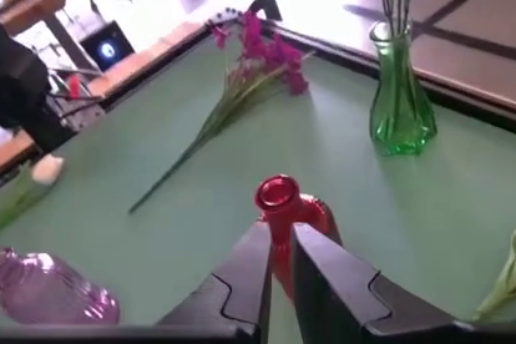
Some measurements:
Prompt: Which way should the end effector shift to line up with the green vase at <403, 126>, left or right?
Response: right

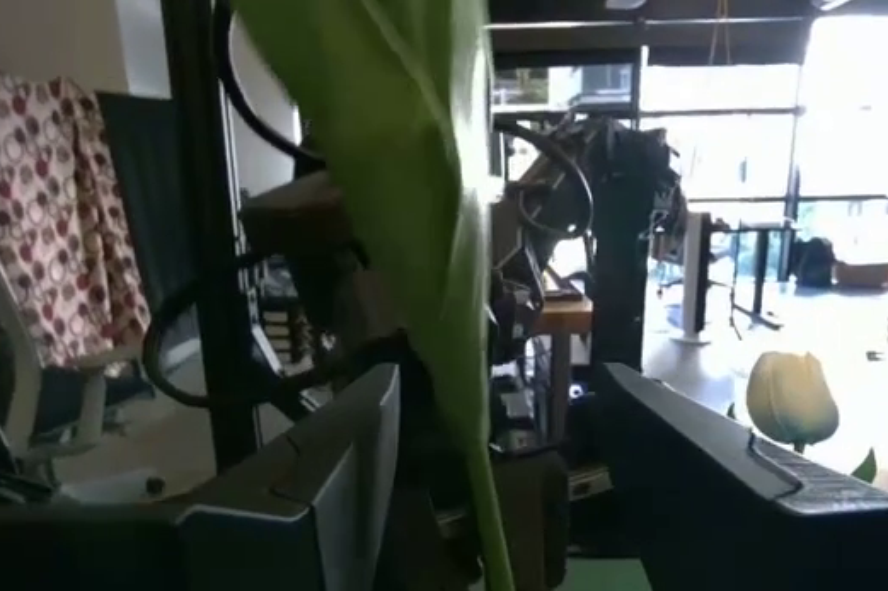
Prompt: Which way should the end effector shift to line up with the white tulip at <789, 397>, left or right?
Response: right

